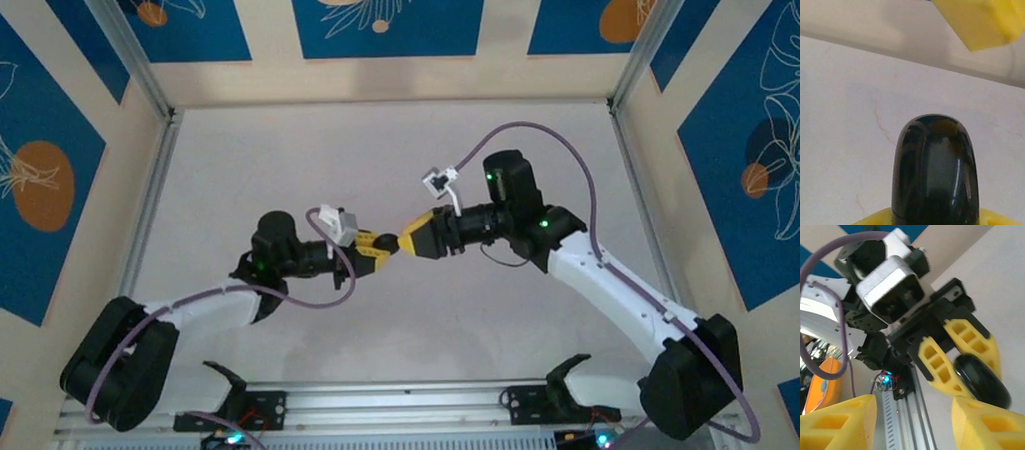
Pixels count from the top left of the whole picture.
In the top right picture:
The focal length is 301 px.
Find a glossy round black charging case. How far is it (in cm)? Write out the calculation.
Location: (933, 193)
Endpoints: (891, 207), (978, 207)
Span in pixels = 978 - 891 = 87 px
True span ~ 1.9 cm
Depth = focal length * true span / span in pixels = 301 * 1.9 / 87 = 6.6 cm
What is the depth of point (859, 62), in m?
0.63
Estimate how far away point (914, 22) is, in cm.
69.4
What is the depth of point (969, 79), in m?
0.65
